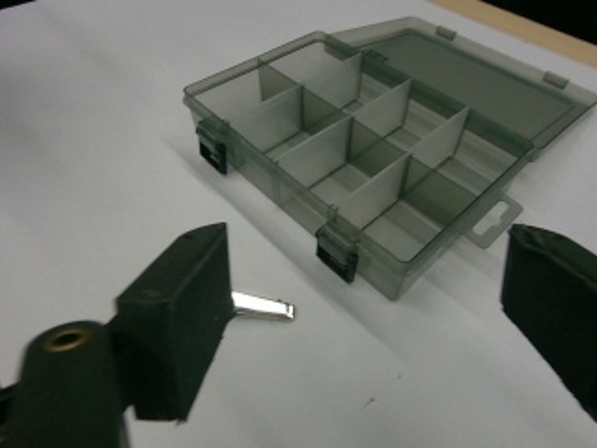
### From where this photo was taken, how far away is the clipper seen at column 263, row 307 in millimetres?
Around 219 millimeters.

### What's the z-distance of the point at column 47, row 38 from the camera in millimetres?
Around 414 millimeters.

### Estimate how far from the lens the point at column 370, row 284 is. I need it in millimetres.
It's roughly 227 millimeters from the lens.

### Distance of the point at column 562, row 86 from the lens in millimetres?
The camera is 332 millimeters from the point at column 562, row 86.

